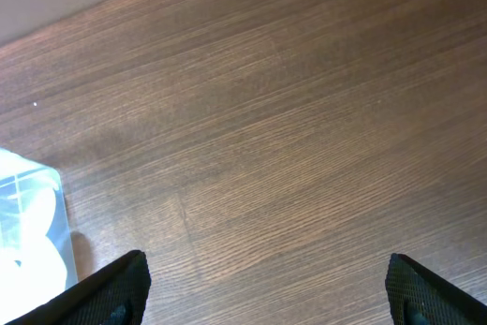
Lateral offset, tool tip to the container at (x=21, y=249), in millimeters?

For the container at (x=21, y=249): 259 millimeters left.

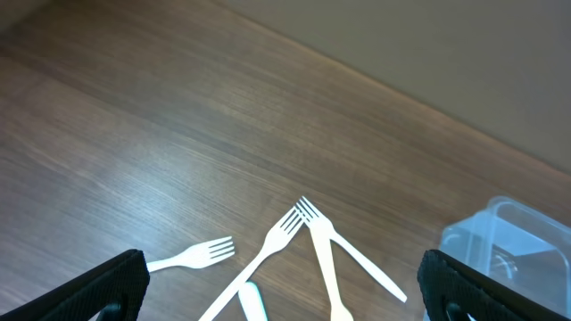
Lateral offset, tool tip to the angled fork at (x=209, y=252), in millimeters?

For the angled fork at (x=209, y=252): 90 millimeters left.

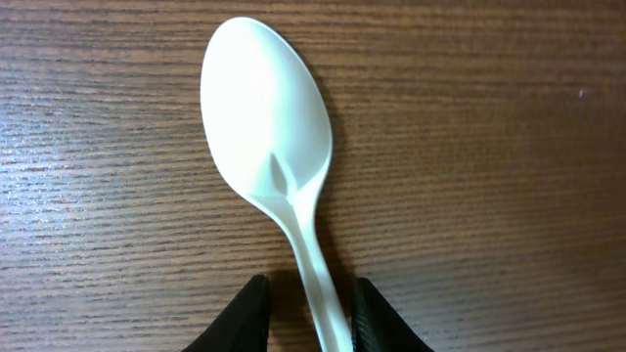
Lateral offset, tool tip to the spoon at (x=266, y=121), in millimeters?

For the spoon at (x=266, y=121): 12 millimeters left.

